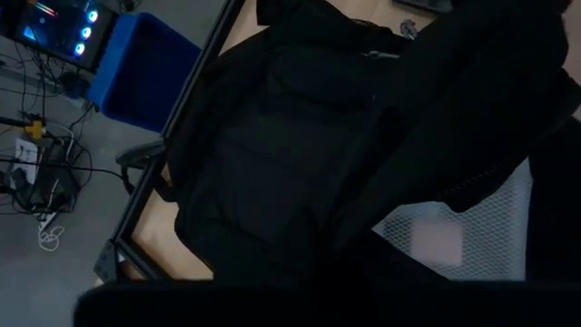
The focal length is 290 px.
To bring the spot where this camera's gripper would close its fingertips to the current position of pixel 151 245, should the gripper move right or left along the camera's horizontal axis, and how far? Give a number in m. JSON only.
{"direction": "left", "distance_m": 0.246}

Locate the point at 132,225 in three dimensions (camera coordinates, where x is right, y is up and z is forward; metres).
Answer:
(-0.278, -0.102, 0.505)

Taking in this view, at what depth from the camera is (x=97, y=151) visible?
6.848ft

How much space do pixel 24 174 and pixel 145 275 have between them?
7.999ft

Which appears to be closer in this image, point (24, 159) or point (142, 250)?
point (142, 250)

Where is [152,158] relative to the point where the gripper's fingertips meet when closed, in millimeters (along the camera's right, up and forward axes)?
(-244, 32, 378)

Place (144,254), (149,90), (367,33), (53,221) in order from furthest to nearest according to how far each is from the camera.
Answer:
(53,221) > (149,90) > (144,254) > (367,33)

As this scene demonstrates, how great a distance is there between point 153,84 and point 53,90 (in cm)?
154.0

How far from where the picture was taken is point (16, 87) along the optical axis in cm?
218.3

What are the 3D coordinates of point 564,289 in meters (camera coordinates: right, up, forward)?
(0.033, -0.015, 0.035)

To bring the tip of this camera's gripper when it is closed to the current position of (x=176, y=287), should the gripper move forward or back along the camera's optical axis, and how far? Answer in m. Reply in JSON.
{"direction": "back", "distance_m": 0.075}

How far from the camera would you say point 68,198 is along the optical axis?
7.057ft

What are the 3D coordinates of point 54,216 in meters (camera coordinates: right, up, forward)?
(-1.786, -0.377, 2.182)

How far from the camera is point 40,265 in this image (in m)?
2.156

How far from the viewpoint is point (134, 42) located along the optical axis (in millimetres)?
1186

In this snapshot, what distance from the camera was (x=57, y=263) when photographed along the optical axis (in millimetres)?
2082

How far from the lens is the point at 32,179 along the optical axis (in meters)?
2.132

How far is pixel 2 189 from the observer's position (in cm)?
222.7

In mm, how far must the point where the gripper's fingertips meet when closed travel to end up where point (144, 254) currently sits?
474

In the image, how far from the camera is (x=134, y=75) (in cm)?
124.2

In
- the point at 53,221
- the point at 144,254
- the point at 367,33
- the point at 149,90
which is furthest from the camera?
the point at 53,221

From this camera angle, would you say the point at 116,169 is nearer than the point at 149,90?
No

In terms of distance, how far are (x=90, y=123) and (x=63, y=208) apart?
0.658m

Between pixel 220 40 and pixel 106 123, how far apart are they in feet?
6.651

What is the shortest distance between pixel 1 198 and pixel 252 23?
9.794 ft

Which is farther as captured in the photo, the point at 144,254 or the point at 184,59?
the point at 184,59

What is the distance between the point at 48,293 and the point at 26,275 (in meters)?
0.321
